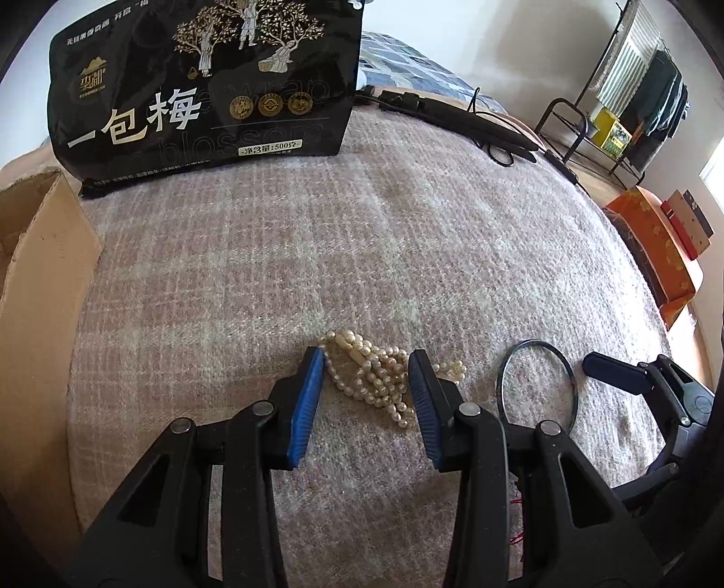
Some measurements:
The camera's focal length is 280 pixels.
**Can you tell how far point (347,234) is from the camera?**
0.158 m.

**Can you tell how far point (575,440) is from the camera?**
0.114 m.

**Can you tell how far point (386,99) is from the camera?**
0.266 m.

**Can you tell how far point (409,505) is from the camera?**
0.089 m.

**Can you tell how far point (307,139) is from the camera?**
0.179 m.

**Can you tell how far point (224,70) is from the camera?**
0.121 m.

